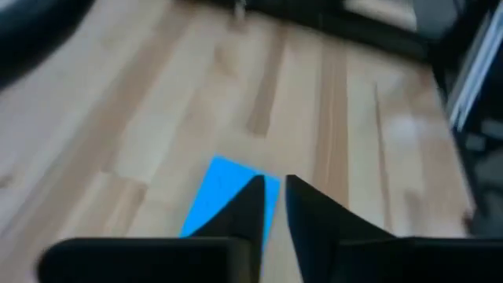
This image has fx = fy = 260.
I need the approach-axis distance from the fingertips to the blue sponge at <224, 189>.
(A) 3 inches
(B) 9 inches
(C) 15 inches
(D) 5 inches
A
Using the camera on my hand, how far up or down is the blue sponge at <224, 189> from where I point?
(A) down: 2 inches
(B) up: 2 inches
A
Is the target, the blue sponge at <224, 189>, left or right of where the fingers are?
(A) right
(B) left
B
